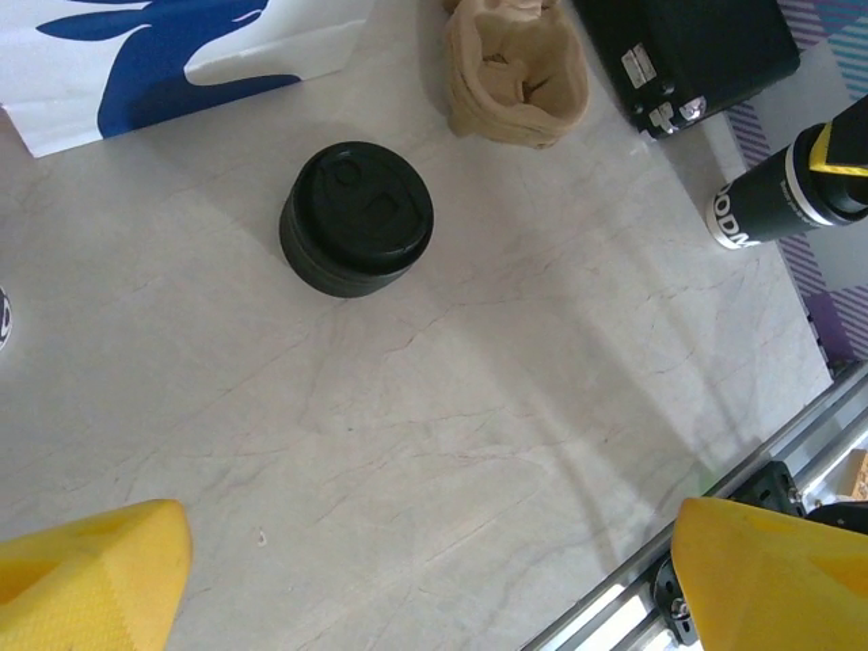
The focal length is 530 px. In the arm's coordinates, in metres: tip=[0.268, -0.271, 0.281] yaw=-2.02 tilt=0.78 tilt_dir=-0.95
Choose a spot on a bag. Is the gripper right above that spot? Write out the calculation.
Bag: pixel (91, 71)
Going straight down, the gripper lands at: (244, 468)
Error right in the image ~ -0.092 m
Error up in the image ~ 0.191 m
Image right, in the arm's axes = (cos(yaw), sin(yaw)) = (cos(-2.02), sin(-2.02)) = (-0.434, -0.901)
Image up, in the arm's axes = (-sin(yaw), cos(yaw)) = (0.901, -0.434)
Move = error right * image right + error up * image up = -0.092 * (-0.434, -0.901) + 0.191 * (0.901, -0.434) = (0.212, 0.000) m
Goal = tip + move = (0.268, -0.271) + (0.212, 0.000) = (0.480, -0.271) m
Length of the move = sqrt(0.212**2 + 0.000**2) = 0.212 m
Lined up (within 0.02 m)? 0.212 >= 0.02, so no
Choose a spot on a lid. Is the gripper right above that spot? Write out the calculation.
Lid: pixel (366, 210)
Going straight down, the gripper lands at: (244, 468)
Error right in the image ~ 0.051 m
Error up in the image ~ 0.147 m
Image right, in the arm's axes = (cos(yaw), sin(yaw)) = (cos(-2.02), sin(-2.02)) = (-0.434, -0.901)
Image up, in the arm's axes = (-sin(yaw), cos(yaw)) = (0.901, -0.434)
Move = error right * image right + error up * image up = 0.051 * (-0.434, -0.901) + 0.147 * (0.901, -0.434) = (0.110, -0.110) m
Goal = tip + move = (0.268, -0.271) + (0.110, -0.110) = (0.378, -0.381) m
Length of the move = sqrt(0.110**2 + (-0.110)**2) = 0.156 m
Lined up (within 0.02 m)? 0.156 >= 0.02, so no
